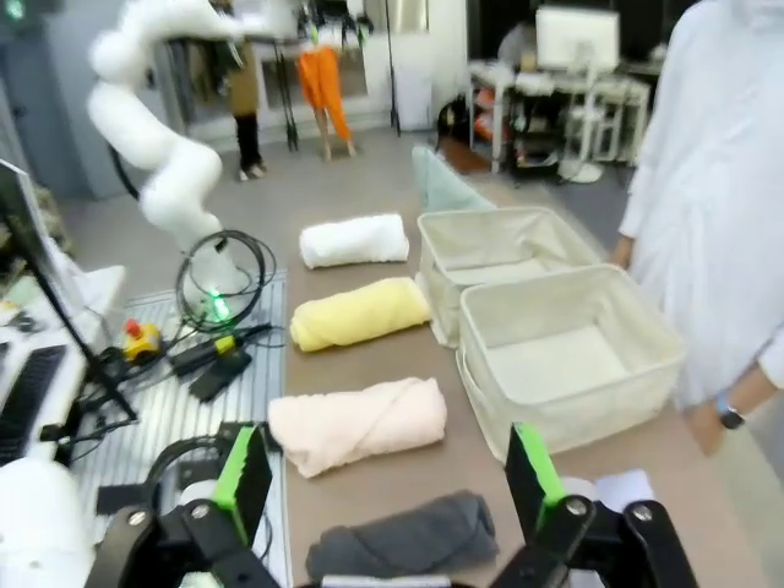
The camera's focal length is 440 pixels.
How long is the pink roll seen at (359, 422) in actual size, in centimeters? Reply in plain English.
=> 22.6 centimeters end to end.
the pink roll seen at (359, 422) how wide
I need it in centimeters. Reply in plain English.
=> About 9.0 centimeters, judging by the image.
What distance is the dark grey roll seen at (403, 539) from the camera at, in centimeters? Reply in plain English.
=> Looks like 42.4 centimeters.
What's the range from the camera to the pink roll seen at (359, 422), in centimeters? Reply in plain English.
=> Roughly 54.8 centimeters.
